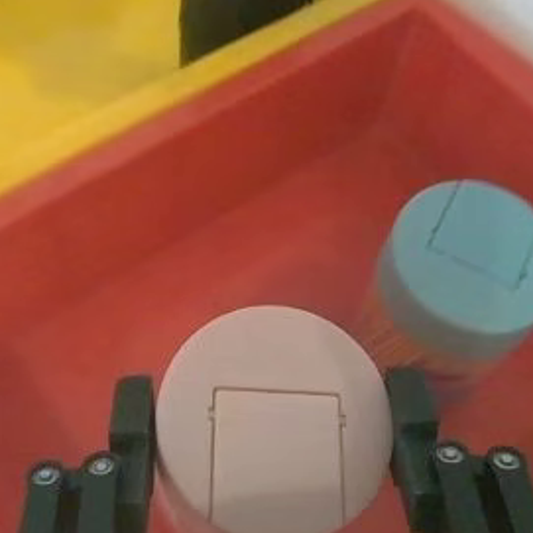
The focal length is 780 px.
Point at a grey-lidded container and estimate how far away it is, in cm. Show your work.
Location: (473, 258)
Edge pixels: (410, 337), (526, 201)
Apparent span = √((526 − 410)² + (337 − 201)²) = 179 px
Physical span ≈ 5.2 cm
Distance from the camera = focal length × physical span / apparent span = 780 × 5.2 / 179 = 22.7 cm
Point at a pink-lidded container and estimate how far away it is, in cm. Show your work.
Location: (268, 447)
Edge pixels: (156, 428), (390, 428)
Apparent span = 390 − 156 = 234 px
Physical span ≈ 4.9 cm
Distance from the camera = focal length × physical span / apparent span = 780 × 4.9 / 234 = 16.3 cm
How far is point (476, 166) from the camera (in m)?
0.299
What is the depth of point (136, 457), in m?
0.153
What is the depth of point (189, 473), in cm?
15.6
